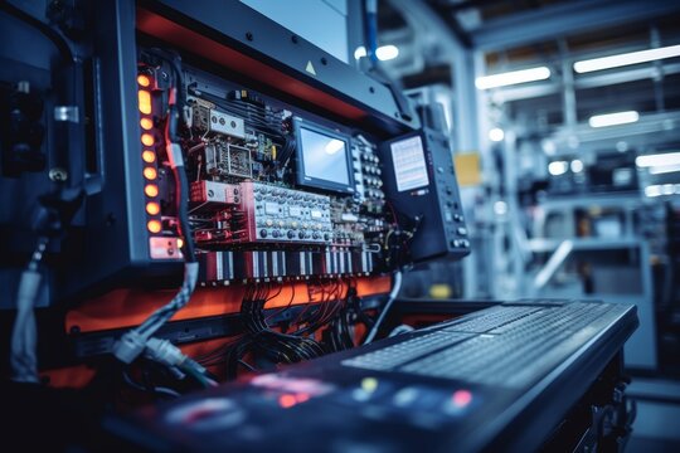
Find the real distance, not the image one, between the screen bezel located at (x=301, y=159) and the keyboard located at (x=494, y=345).
1) 247 millimetres
2) 537 millimetres

2) 537 millimetres

Find the real distance, not the image one, between the led light strip located at (x=149, y=154) and the wire located at (x=27, y=320).
1) 563 millimetres
2) 135 millimetres
3) 276 millimetres
4) 66 millimetres

3) 276 millimetres

I'd like to know the width of the screen bezel located at (x=301, y=159).
1) 118 millimetres
2) 68 millimetres

1) 118 millimetres

How long is the led light strip, measured along its longest visible side?
1) 225 millimetres
2) 63 millimetres
3) 425 millimetres
4) 119 millimetres

1) 225 millimetres

